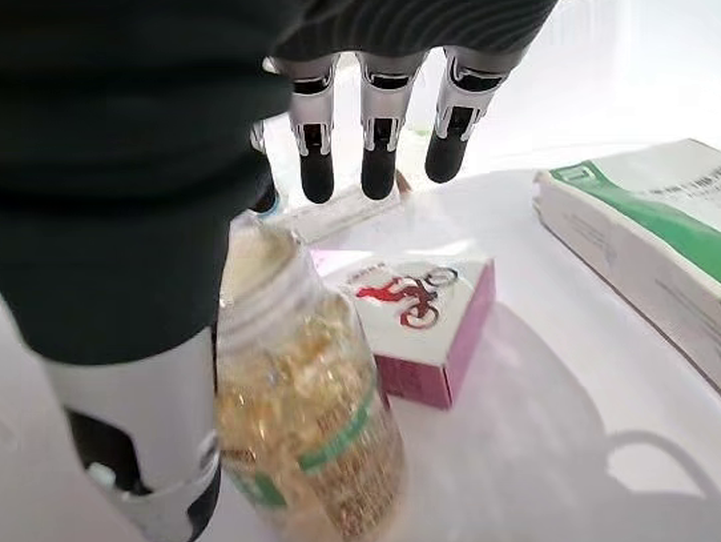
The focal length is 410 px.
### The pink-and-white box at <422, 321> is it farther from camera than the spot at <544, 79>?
nope

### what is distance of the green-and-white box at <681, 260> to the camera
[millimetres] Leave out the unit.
147

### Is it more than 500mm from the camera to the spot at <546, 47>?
nope

